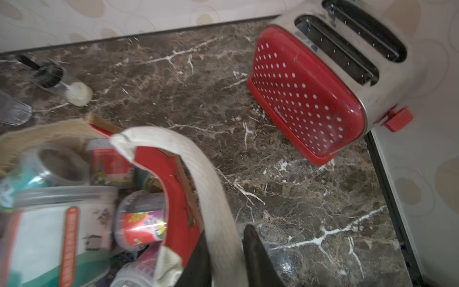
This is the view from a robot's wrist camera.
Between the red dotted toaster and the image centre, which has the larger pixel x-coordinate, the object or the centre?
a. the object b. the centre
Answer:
a
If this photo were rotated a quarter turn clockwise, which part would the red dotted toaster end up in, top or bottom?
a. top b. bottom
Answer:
b
